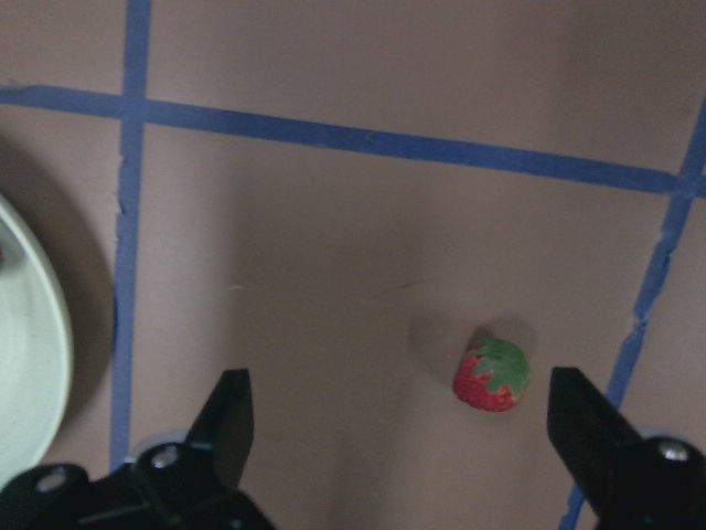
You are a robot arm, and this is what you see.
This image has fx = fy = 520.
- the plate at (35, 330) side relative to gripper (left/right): Left
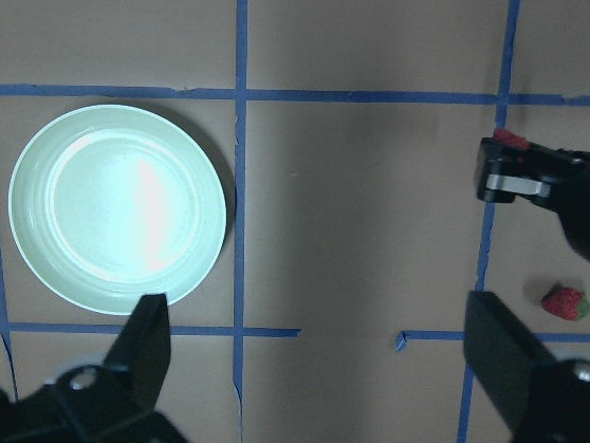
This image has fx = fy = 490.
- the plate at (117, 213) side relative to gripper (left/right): Left
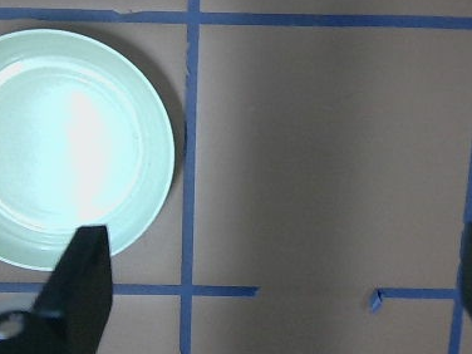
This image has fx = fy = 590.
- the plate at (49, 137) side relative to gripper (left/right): Left
